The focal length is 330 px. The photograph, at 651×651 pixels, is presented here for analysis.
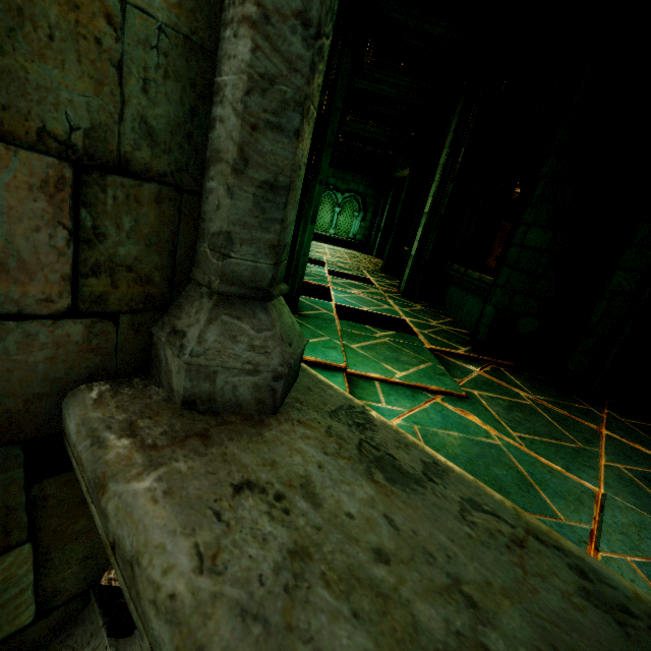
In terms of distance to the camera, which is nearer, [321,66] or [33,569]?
[321,66]

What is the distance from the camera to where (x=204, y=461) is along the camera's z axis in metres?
0.69

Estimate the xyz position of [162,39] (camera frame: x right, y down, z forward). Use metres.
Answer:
(-0.34, -0.60, 0.68)

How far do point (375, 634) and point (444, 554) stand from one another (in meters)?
0.21

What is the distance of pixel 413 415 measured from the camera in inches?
92.1

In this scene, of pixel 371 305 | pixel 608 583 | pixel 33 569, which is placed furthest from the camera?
pixel 371 305

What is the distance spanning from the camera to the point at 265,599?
1.56ft

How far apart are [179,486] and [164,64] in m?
0.87

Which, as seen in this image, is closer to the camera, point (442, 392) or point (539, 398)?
point (442, 392)

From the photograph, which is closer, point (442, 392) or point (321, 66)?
point (321, 66)

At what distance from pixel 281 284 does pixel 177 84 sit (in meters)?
0.52

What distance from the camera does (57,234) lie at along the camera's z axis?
68 centimetres

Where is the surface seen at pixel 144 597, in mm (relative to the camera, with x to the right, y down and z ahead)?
(-269, 406, 485)

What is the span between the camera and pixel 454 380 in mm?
3014

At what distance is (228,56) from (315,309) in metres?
3.45

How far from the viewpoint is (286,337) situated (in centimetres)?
93

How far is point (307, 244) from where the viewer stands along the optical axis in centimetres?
335

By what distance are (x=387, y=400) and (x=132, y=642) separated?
1849 mm

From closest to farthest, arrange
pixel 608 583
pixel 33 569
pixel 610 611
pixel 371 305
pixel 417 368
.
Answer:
pixel 610 611 < pixel 608 583 < pixel 33 569 < pixel 417 368 < pixel 371 305

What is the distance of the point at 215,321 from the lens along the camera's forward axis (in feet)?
2.72

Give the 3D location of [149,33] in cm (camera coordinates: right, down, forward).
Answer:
(-36, -60, 66)

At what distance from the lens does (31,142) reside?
603mm

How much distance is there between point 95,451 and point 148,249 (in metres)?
0.47
